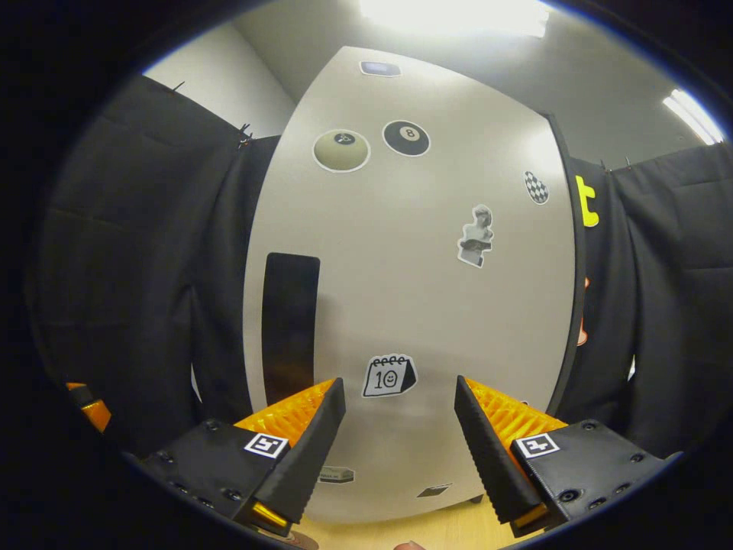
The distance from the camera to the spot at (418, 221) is 181 mm.
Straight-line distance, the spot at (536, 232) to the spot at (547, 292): 74 mm.
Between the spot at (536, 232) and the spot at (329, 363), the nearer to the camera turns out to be the spot at (329, 363).
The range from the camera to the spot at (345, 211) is 170 mm.
